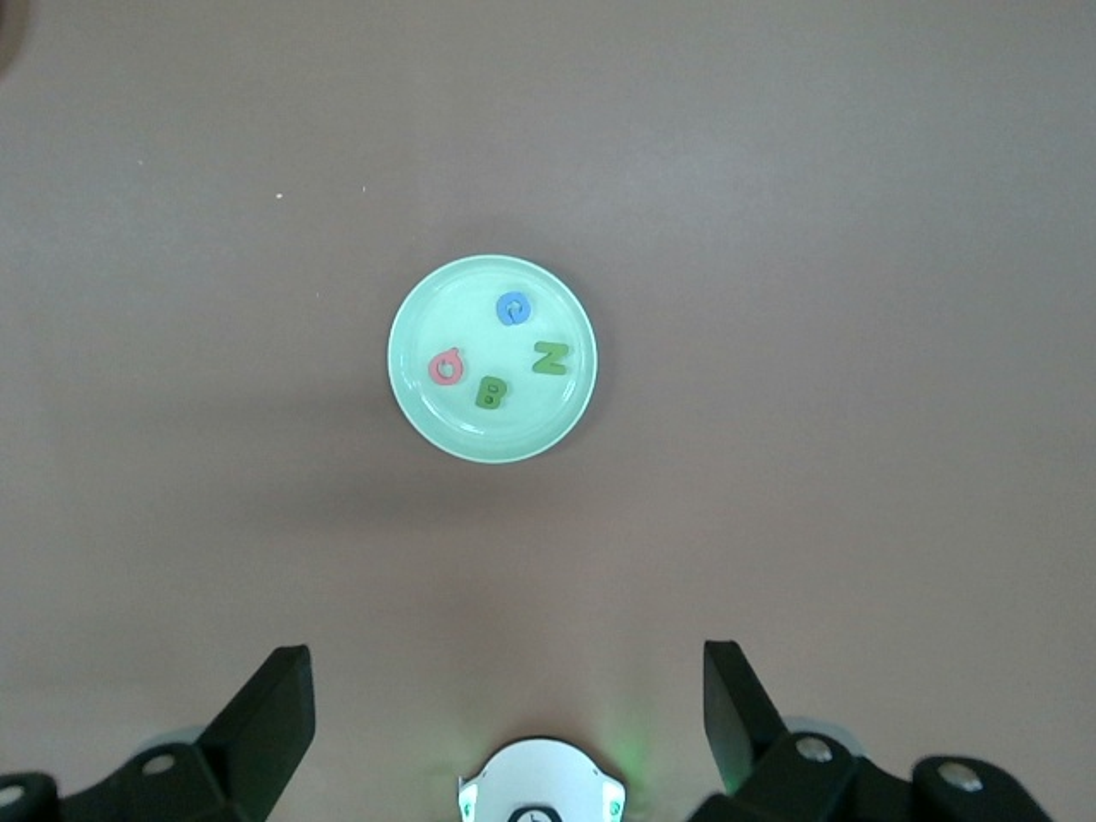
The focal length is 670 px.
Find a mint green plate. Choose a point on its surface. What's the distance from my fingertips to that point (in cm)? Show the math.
Where the fingertips would meet: at (508, 655), depth ≈ 16.4 cm
Mint green plate: at (492, 350), depth ≈ 64.7 cm
Forward = object depth - fingertip depth = 64.7 - 16.4 = 48.3 cm
Right of the fingertips ≈ -4.7 cm
Down from the fingertips ≈ -12.2 cm
Straight-line distance = √(forward² + right² + down²) = √(48.3² + (-4.7)² + (-12.2)²) = 50.0 cm
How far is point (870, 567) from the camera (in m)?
0.688
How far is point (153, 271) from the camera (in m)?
0.642
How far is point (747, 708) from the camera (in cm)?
11.8
